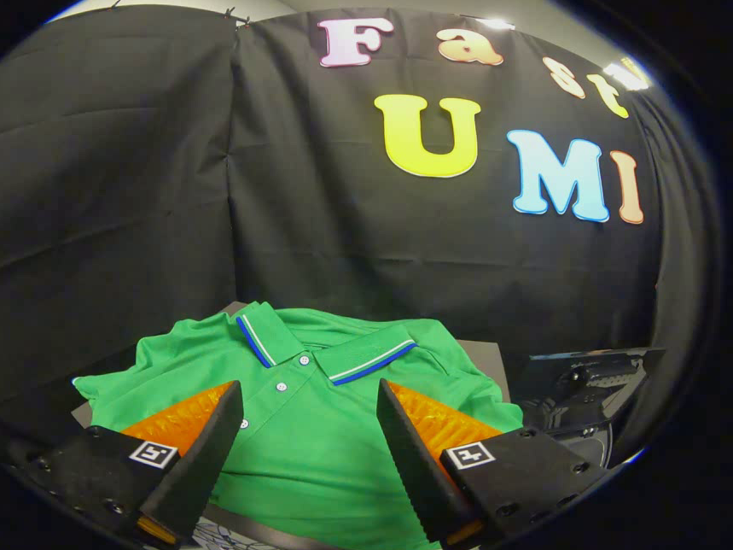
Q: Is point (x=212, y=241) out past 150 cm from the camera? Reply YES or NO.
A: NO
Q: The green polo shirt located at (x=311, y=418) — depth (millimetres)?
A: The camera is 185 mm from the green polo shirt located at (x=311, y=418).
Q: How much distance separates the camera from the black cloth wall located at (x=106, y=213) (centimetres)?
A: Maybe 39.2 cm.
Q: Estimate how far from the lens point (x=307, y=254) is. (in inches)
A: About 34.0 in.
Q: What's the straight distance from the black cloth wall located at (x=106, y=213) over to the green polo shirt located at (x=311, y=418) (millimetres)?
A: They're about 623 mm apart.
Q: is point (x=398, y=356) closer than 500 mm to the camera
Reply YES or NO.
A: YES
